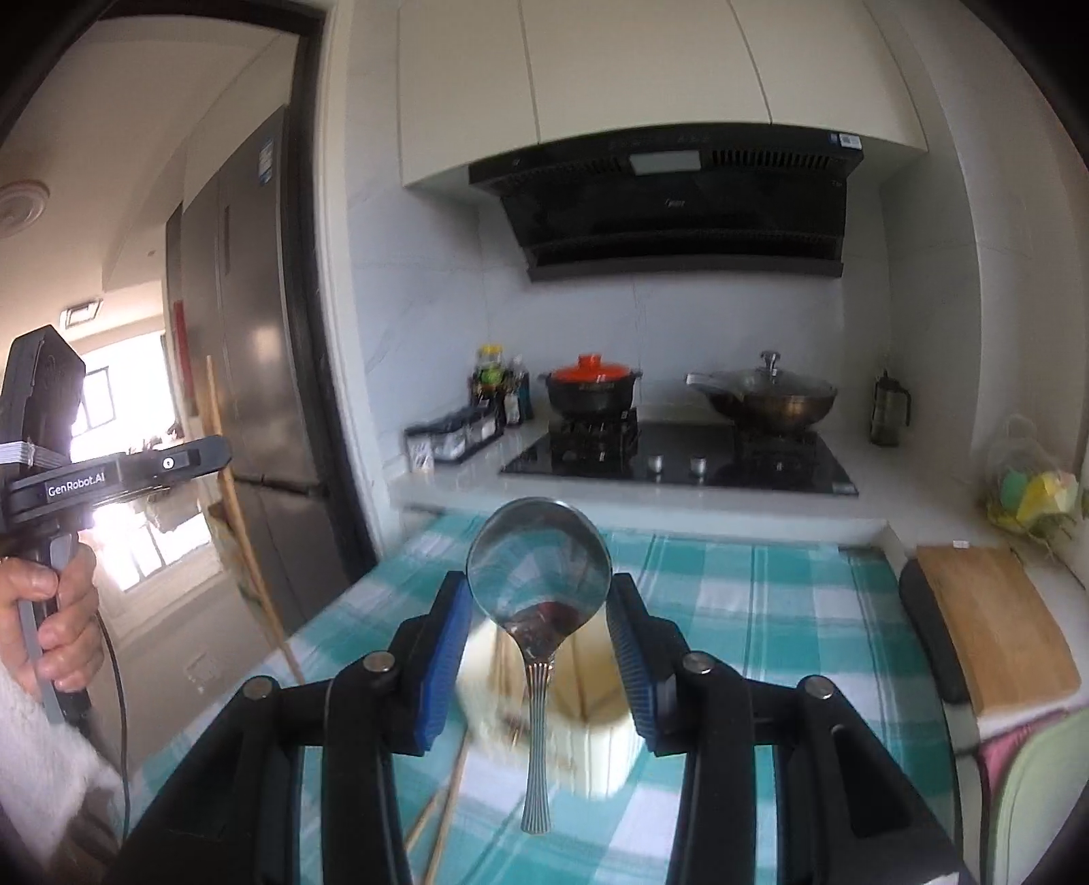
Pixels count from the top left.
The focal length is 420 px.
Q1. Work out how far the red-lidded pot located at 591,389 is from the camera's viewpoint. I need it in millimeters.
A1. Approx. 924 millimeters.

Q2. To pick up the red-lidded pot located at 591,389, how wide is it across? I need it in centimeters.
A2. Approx. 20.7 centimeters.

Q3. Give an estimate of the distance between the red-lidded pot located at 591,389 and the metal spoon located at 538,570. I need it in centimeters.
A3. Approx. 83.8 centimeters.

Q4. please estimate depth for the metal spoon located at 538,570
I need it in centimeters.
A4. Approx. 12.3 centimeters.

